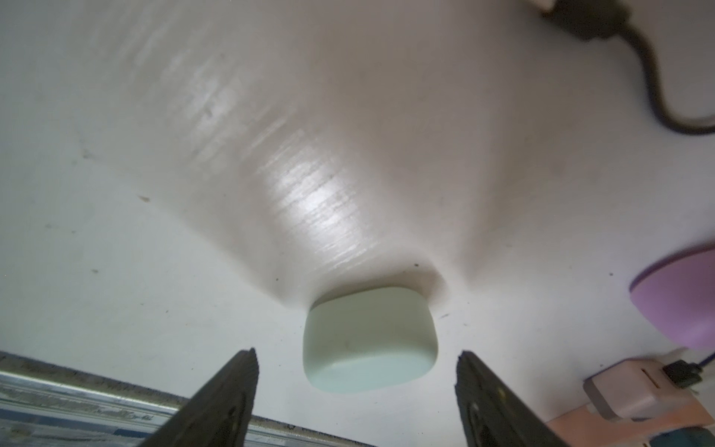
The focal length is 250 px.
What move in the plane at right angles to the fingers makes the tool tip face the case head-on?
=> right 5 mm, then up 8 mm
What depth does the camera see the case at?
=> 94 mm
